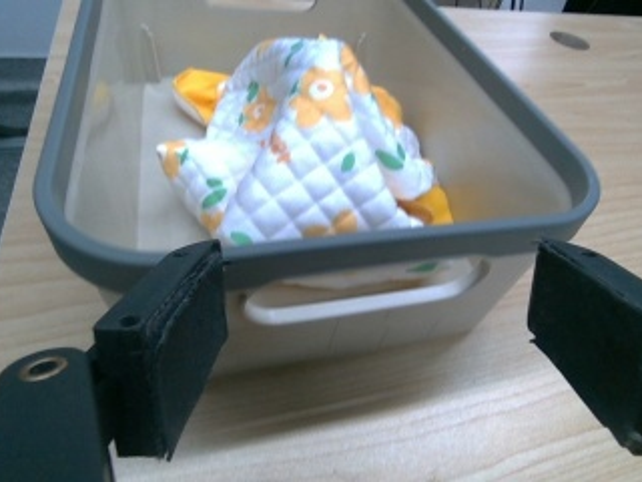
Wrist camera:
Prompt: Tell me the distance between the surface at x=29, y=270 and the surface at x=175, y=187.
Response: 8.0 centimetres.

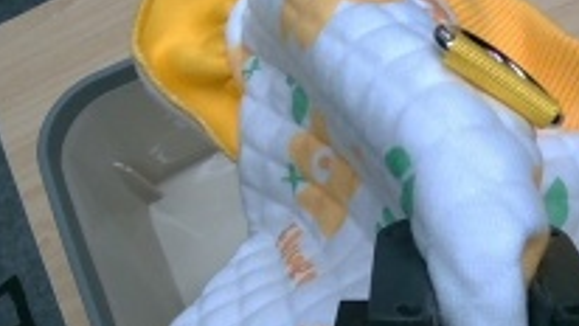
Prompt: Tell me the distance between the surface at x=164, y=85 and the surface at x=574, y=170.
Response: 12.1 centimetres.

